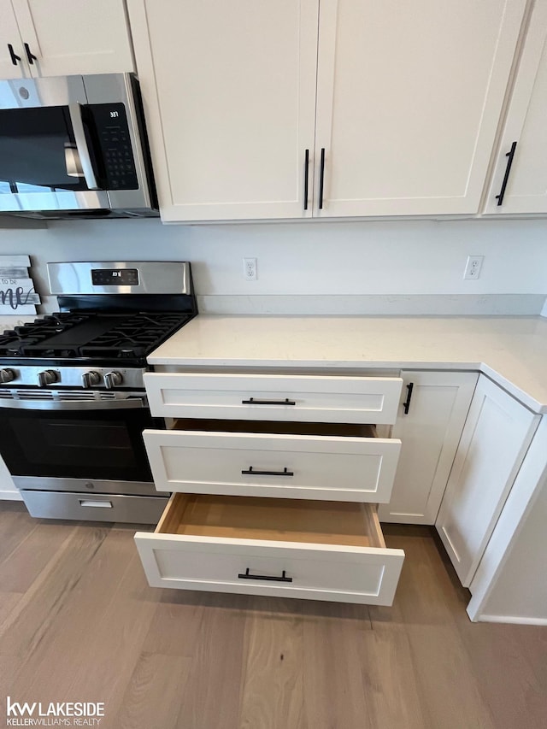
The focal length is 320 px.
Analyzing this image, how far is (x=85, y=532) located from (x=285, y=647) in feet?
3.44

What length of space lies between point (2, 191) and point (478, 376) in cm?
181

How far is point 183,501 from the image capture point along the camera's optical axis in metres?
1.27

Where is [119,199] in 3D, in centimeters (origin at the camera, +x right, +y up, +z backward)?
(-55, 59, -113)

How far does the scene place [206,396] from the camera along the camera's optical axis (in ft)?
3.51

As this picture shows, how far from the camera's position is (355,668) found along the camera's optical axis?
1.03 m

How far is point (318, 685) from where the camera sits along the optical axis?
100 centimetres

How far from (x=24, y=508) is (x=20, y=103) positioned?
1794 mm

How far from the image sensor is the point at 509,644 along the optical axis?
1.09 m

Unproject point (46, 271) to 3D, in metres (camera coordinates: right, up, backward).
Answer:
(-1.15, 0.47, -1.61)

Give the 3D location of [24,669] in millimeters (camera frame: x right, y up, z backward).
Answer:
(-824, -1009, -1047)

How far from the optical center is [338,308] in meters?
1.53

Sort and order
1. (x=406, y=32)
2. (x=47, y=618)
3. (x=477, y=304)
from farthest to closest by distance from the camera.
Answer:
(x=477, y=304) → (x=47, y=618) → (x=406, y=32)

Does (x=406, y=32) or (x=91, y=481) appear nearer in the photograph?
(x=406, y=32)

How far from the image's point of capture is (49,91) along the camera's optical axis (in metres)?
1.02

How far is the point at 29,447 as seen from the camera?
132 cm

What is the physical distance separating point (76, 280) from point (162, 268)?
44 cm

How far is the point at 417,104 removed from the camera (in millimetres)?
1009

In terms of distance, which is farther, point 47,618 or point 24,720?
point 47,618

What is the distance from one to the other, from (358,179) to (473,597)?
1540 mm

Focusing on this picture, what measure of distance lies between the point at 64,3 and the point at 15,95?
31 cm

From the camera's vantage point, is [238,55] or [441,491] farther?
[441,491]

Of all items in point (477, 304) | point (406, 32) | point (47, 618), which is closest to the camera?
point (406, 32)
